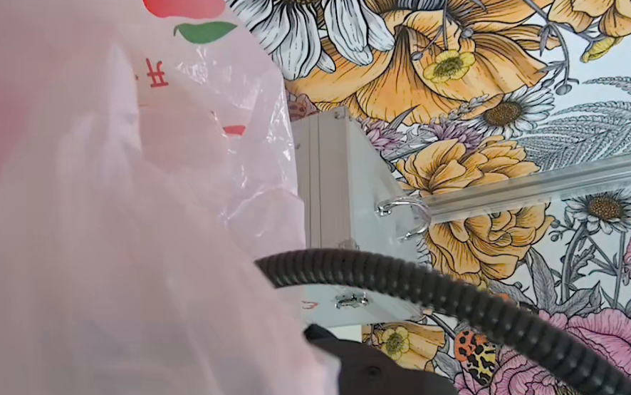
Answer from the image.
The surface at (298, 75) is how far from the silver metal case at (334, 190)?
~25.9 cm
Of the surface at (601, 306) and the silver metal case at (334, 190), which sits deeper in the scene?
The surface at (601, 306)
Using depth, how far is the surface at (612, 182) from the surface at (336, 183)?
~62.5 cm
Report the depth value at the surface at (612, 182).
~86.9 cm
Who's closer to the camera, the surface at (298, 75) or the surface at (336, 183)?
The surface at (336, 183)
Checking: how far is the surface at (509, 29) from the surface at (473, 378)?
~53.2 cm
How far away from the viewer does the surface at (473, 378) sit?
~83.7 cm
What's the distance between the surface at (459, 211) and the surface at (601, 306)?
~28.1 cm
